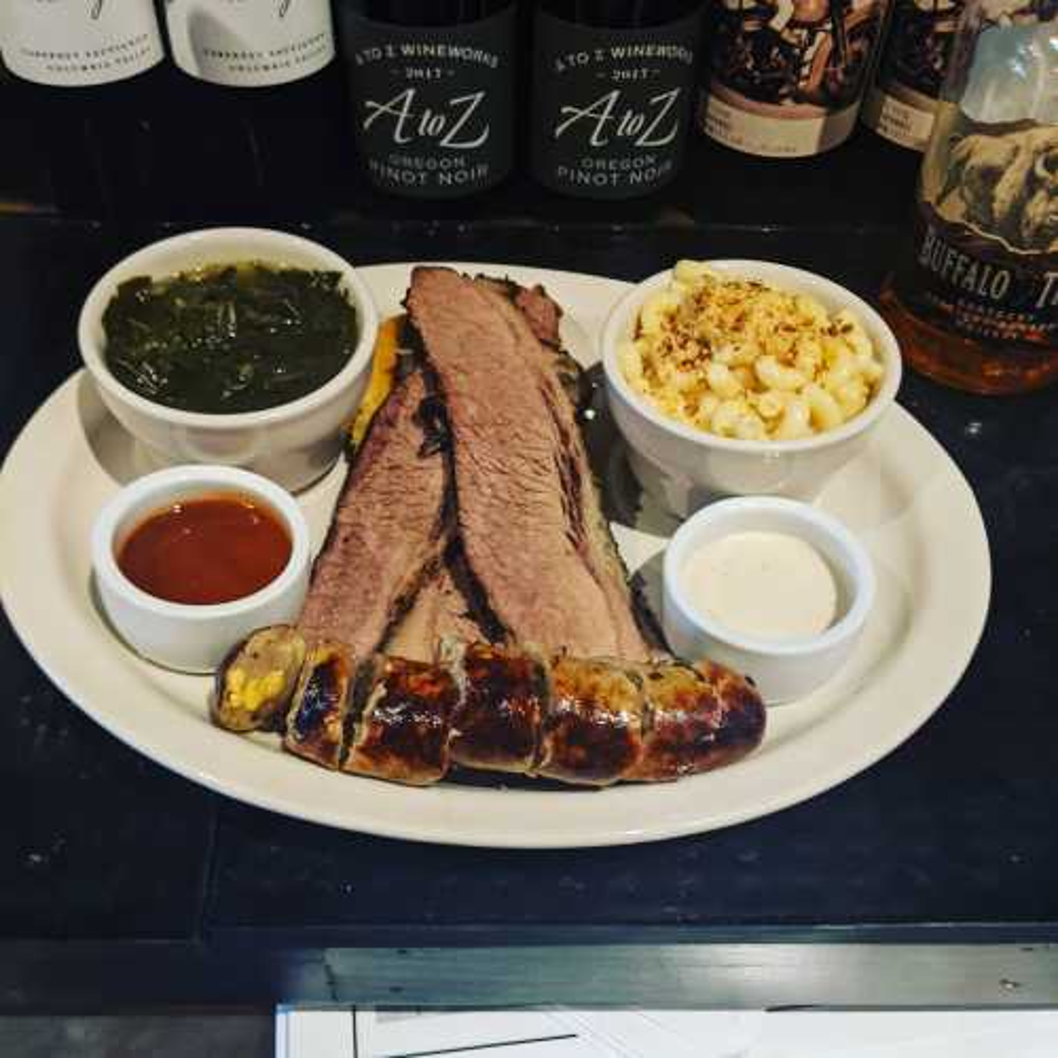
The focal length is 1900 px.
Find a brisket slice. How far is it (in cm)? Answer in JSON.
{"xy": [521, 472], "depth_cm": 69.4}
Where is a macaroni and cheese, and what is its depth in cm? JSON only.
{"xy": [750, 358], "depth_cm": 67.5}
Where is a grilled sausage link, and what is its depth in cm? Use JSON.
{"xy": [494, 712], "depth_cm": 60.1}
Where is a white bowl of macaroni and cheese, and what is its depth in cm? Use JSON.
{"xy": [745, 379], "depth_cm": 68.1}
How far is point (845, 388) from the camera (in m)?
0.674
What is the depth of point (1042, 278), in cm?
73.3
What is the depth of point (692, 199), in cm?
86.7
